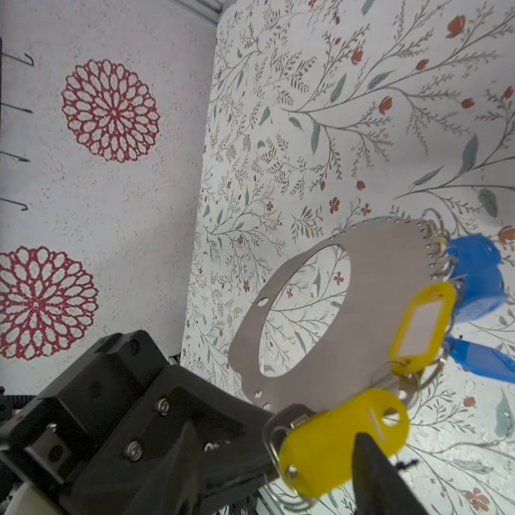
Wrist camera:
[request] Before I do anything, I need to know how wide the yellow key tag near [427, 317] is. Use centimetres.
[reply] 1.8 centimetres
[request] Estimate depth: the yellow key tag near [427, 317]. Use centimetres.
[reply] 12.8 centimetres
